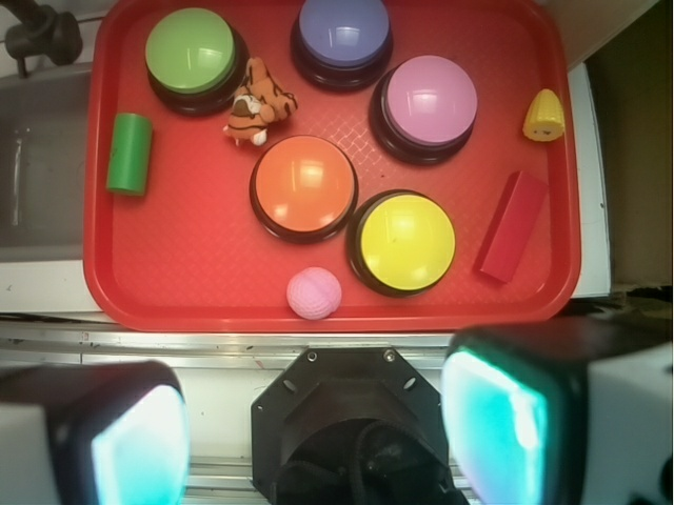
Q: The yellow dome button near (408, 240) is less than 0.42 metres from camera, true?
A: yes
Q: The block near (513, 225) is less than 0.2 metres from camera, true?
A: no
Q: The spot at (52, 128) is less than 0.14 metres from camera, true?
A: no
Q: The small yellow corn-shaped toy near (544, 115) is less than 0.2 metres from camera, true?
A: no
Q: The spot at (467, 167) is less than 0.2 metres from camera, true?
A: no
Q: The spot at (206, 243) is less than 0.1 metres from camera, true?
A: no
